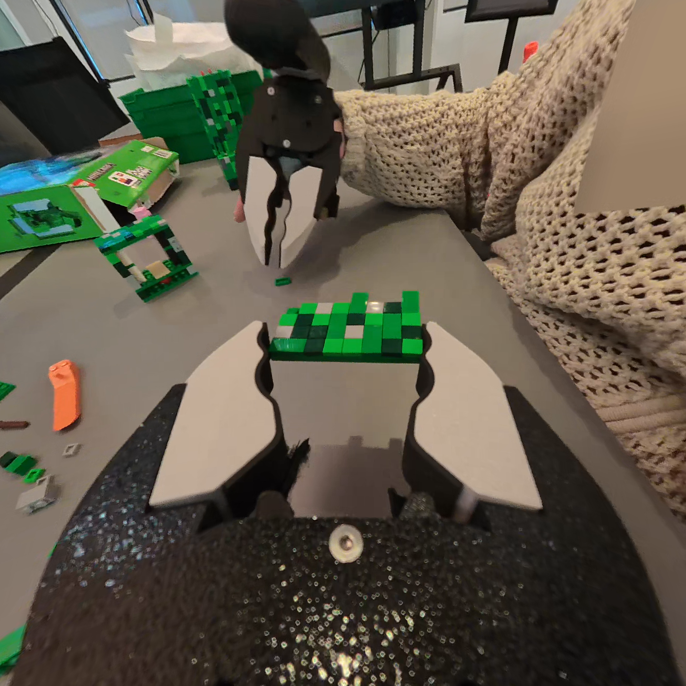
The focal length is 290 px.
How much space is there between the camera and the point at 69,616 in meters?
0.04

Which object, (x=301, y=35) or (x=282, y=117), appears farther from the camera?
(x=282, y=117)

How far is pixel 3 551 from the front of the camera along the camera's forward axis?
165 mm

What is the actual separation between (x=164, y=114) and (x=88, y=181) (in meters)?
0.29

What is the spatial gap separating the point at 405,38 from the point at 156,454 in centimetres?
417.1

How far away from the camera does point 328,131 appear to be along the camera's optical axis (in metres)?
0.24

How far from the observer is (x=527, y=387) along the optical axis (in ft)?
0.62

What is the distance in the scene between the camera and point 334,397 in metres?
0.20

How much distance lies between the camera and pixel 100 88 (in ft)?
4.47

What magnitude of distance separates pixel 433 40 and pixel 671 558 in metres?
4.22

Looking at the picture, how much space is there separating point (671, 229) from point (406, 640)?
189mm

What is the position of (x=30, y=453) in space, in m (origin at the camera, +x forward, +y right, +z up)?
(0.206, -0.224, -0.079)

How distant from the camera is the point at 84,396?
0.772 ft

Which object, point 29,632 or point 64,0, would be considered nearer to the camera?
point 29,632

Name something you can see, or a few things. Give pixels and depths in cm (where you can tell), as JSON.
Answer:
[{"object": "orange brick separator", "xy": [65, 393], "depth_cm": 23.2}, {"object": "flat panel", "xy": [352, 326], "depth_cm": 12.7}, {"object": "grey table", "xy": [185, 334], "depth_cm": 27.0}, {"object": "knitted sleeve", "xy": [482, 148], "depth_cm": 30.6}, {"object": "tall green tower", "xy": [219, 122], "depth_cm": 46.1}, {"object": "square green frame build", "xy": [148, 256]}]

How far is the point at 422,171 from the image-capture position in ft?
1.08

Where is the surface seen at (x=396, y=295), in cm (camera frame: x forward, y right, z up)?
(26.5, 4.9, 4.4)

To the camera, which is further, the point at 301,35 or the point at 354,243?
the point at 354,243
